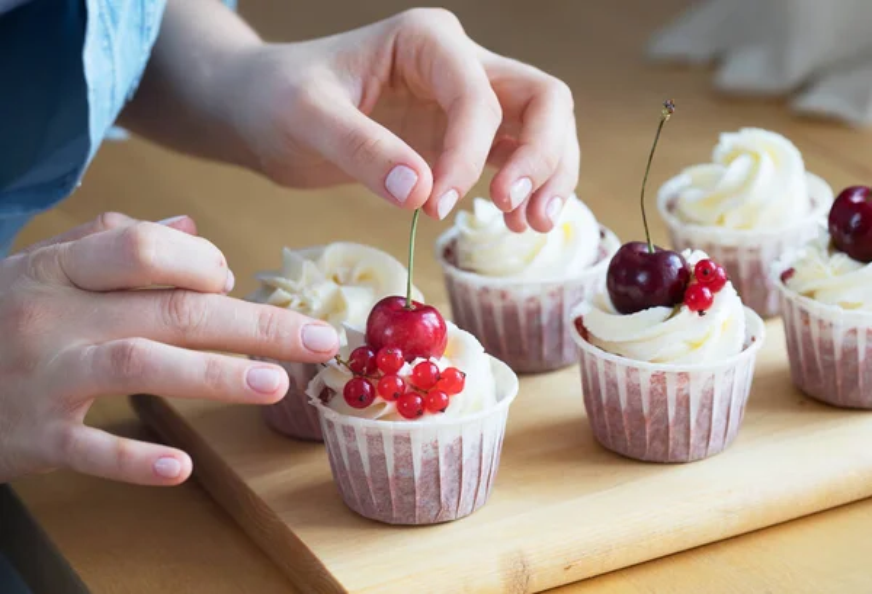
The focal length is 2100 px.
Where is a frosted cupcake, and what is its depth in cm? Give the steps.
Location: (666, 352)
Opposite edges: (666, 102), (669, 459)
Apparent size = sqrt((669 - 666)^2 + (459 - 102)^2) = 357 px
Actual size ≈ 11.5 cm
Distance from the camera = focal length * actual size / apparent size = 2100 * 11.5 / 357 = 67.6 cm
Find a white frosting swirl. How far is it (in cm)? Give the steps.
Location: (452, 357)
Opposite edges: (307, 389), (493, 375)
Apparent size = sqrt((493 - 307)^2 + (389 - 375)^2) = 187 px
Actual size ≈ 5.7 cm
Distance from the camera = focal length * actual size / apparent size = 2100 * 5.7 / 187 = 64.0 cm
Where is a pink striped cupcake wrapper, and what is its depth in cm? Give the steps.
Location: (419, 461)
Opposite edges: (333, 477), (502, 443)
Apparent size = sqrt((502 - 333)^2 + (477 - 443)^2) = 172 px
Actual size ≈ 5.2 cm
Distance from the camera = focal length * actual size / apparent size = 2100 * 5.2 / 172 = 63.5 cm
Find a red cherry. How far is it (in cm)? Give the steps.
Location: (407, 328)
Opposite edges: (368, 318), (446, 340)
Apparent size = sqrt((446 - 368)^2 + (340 - 318)^2) = 81 px
Actual size ≈ 2.5 cm
Distance from the camera = focal length * actual size / apparent size = 2100 * 2.5 / 81 = 64.8 cm
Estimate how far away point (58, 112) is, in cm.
76.6
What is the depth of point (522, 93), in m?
0.725
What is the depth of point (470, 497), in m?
0.641
